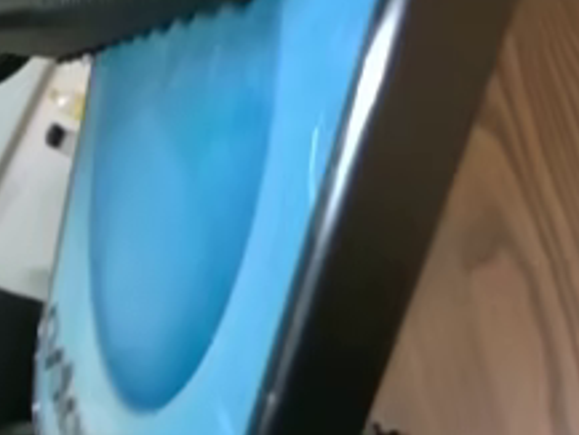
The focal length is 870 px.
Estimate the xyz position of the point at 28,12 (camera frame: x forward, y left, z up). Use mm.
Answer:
(89, 28, 22)

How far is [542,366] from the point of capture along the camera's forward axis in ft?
1.501

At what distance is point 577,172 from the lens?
19.73 inches

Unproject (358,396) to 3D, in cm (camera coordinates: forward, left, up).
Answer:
(5.8, -0.4, -1.2)

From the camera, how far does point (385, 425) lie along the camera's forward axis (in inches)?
22.05

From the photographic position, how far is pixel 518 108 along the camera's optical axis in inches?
22.91

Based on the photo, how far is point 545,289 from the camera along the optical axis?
1.578 ft

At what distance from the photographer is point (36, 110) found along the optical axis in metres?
2.560

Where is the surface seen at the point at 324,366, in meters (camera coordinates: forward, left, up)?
(0.057, -0.002, -0.010)

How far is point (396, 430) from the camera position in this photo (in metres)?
0.550

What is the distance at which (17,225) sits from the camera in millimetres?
2715

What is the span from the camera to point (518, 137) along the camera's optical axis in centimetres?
56.8
